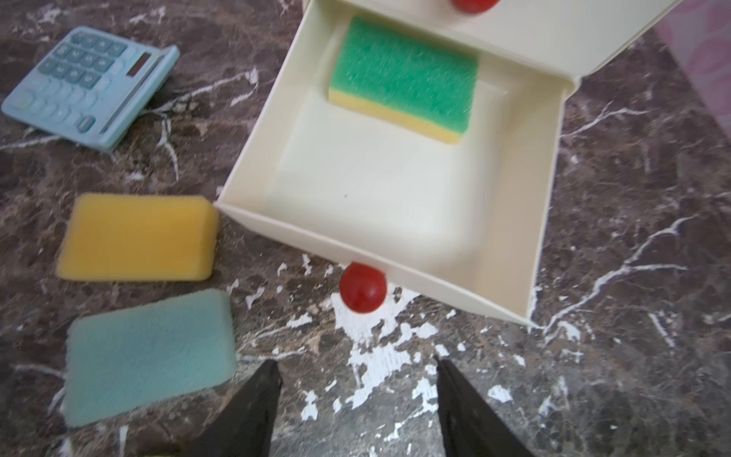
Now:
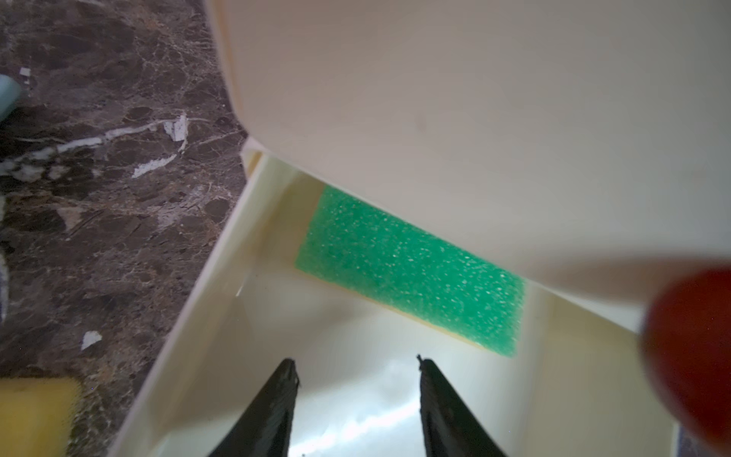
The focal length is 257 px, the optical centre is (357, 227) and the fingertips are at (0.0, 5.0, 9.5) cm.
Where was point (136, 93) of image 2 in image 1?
[227, 60]
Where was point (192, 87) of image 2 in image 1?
[257, 52]
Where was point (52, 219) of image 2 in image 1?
[193, 130]
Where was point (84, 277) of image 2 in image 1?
[212, 158]
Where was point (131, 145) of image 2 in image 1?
[228, 88]
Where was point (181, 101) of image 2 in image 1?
[252, 61]
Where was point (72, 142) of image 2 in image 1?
[198, 89]
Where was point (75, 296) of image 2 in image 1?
[209, 168]
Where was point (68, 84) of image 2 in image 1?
[192, 60]
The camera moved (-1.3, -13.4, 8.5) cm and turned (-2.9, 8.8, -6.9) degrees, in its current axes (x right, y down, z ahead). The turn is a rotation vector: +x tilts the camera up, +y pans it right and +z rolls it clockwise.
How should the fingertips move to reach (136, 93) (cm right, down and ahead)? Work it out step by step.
Same point in image 1: (227, 60)
Lens distortion: small, but non-square pixels can throw off triangulation
Depth by eye ≈ 19.3 cm
Right of the camera ≈ -16.7 cm
Down from the camera ≈ -9.5 cm
Offset = (right, down, depth) - fingertips = (-16.7, -9.5, 19.3) - (0.0, 5.0, 9.5) = (-16.7, -14.5, 9.8) cm
Between the fingers? no
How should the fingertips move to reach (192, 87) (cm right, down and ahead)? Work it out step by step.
Same point in image 1: (257, 52)
Lens distortion: small, but non-square pixels can throw off triangulation
Depth by eye ≈ 20.6 cm
Right of the camera ≈ -13.2 cm
Down from the camera ≈ -10.6 cm
Offset = (right, down, depth) - fingertips = (-13.2, -10.6, 20.6) - (0.0, 5.0, 9.5) = (-13.2, -15.6, 11.1) cm
Between the fingers? no
